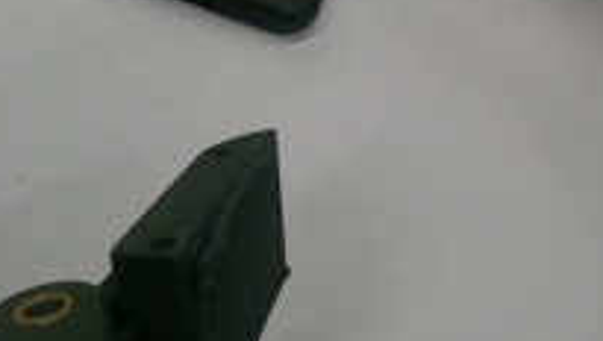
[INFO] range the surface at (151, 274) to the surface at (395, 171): 12.8 centimetres.
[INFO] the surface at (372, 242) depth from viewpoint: 17.5 centimetres.
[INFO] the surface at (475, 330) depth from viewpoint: 16.8 centimetres.
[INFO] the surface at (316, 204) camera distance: 17.7 centimetres.
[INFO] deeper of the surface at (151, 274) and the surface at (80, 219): The surface at (80, 219).
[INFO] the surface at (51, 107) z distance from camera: 17.3 centimetres.
